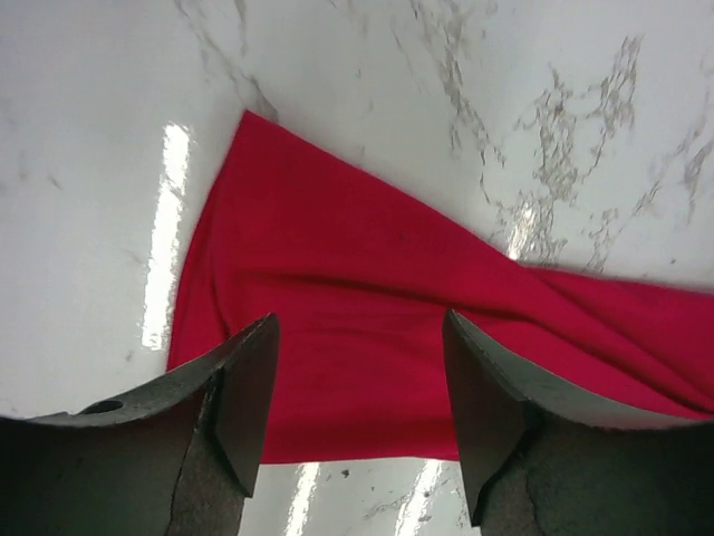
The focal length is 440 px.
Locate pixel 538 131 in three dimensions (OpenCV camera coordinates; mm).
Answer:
(96, -76, 239)

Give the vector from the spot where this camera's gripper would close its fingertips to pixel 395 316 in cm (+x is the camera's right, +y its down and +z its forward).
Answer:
(2.0, 0.8, 10.5)

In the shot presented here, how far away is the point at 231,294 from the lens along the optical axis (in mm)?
225

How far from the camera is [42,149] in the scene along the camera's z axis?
187mm

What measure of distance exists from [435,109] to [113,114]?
0.150 meters

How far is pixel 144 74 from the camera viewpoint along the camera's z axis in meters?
0.186

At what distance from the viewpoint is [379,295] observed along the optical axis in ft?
0.806

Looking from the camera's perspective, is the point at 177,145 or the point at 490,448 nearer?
the point at 490,448

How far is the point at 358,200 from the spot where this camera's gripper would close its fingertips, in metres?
0.090

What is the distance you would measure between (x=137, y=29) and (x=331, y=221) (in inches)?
4.59

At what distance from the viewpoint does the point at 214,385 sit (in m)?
0.088

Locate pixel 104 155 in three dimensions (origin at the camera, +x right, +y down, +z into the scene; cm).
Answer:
(-11.6, -5.1, 19.4)

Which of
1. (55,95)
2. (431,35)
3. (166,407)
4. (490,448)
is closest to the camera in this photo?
(166,407)

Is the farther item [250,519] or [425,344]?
[250,519]

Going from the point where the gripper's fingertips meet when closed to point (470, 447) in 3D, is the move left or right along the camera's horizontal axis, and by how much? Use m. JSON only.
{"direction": "right", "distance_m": 0.029}

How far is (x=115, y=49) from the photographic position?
0.594 ft

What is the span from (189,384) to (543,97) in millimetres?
227

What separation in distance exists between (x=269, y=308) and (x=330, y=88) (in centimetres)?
11.6

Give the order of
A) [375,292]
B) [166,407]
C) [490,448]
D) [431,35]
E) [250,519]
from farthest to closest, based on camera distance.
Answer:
[250,519] → [375,292] → [431,35] → [490,448] → [166,407]

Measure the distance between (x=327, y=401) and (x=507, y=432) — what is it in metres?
0.197

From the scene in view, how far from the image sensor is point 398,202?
229 mm

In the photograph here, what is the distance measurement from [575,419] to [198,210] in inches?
7.56

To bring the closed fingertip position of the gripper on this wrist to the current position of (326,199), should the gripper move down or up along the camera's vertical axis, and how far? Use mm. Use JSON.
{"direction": "up", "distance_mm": 54}

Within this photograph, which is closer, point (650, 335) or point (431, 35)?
point (431, 35)

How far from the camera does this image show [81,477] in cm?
5.1

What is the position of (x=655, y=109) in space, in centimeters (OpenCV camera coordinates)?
(16.9, -9.3, 25.1)

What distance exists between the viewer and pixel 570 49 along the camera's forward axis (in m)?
0.227
